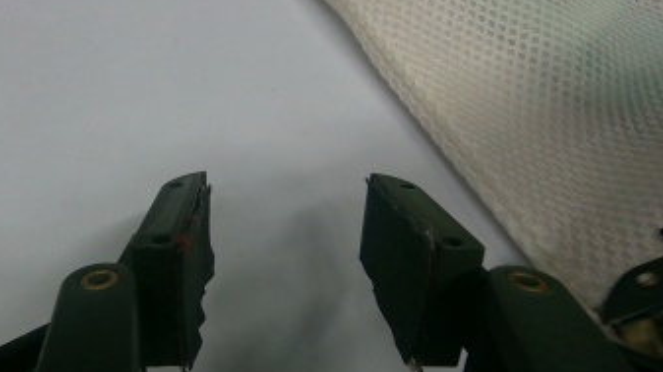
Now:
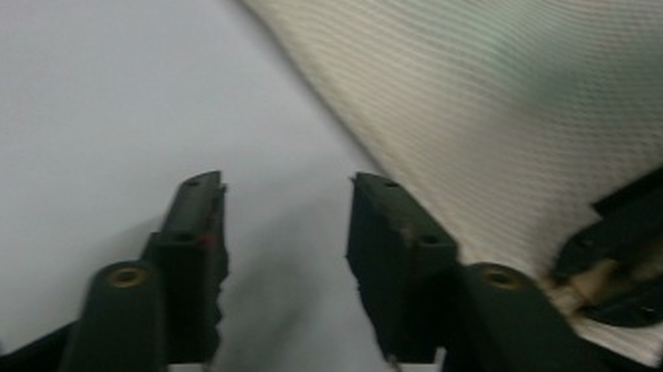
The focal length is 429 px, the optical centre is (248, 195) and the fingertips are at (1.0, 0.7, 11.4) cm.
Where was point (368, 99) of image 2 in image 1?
[444, 96]
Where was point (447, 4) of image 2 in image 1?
[530, 4]
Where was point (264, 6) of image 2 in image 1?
out of view
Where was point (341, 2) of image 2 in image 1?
out of view
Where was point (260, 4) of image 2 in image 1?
out of view
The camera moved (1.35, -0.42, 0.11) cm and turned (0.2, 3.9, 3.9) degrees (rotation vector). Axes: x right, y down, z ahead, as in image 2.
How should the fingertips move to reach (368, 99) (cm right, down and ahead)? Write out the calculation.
Match in image 1: (444, 96)
Lens distortion: small
With the camera's turn undone = (444, 96) rotated by (-0.2, -3.9, -3.9) degrees = (403, 89)
Parallax in x = 403 - 368 = 35 px
Pixels from centre = 403 - 248 = 155 px
Depth = (focal length * move right - pixels from centre * move ahead) / parallax = (429 * 1.35 - 155 * 0.11) / 35 = (579.15 - 17.05) / 35 = 562.1 / 35 = 16.1 cm
Right of the camera = (x - centre x) * depth / focal length = (368 - 248) * 16.1 / 429 = 4.5 cm
Down from the camera = (y - centre y) * depth / focal length = (99 - 195) * 16.1 / 429 = -3.6 cm
From the fingertips = (right, down, depth) - fingertips = (4.5, -3.6, 16.1) - (1.0, 0.7, 11.4) = (3.5, -4.3, 4.7) cm
Is that point where the fingertips would close? no
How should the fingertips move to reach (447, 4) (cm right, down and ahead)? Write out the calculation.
Match in image 1: (530, 4)
Lens distortion: small
With the camera's turn undone = (530, 4) rotated by (-0.2, -3.9, -3.9) degrees = (477, -4)
Parallax in x = 477 - 447 = 30 px
Pixels from centre = 477 - 248 = 229 px
Depth = (focal length * move right - pixels from centre * move ahead) / parallax = (429 * 1.35 - 229 * 0.11) / 30 = (579.15 - 25.19) / 30 = 553.96 / 30 = 18.5 cm
Right of the camera = (x - centre x) * depth / focal length = (447 - 248) * 18.5 / 429 = 8.6 cm
Down from the camera = (y - centre y) * depth / focal length = (4 - 195) * 18.5 / 429 = -8.2 cm
From the fingertips = (right, down, depth) - fingertips = (8.6, -8.2, 18.5) - (1.0, 0.7, 11.4) = (7.6, -8.9, 7.1) cm
Is that point where the fingertips would close? no
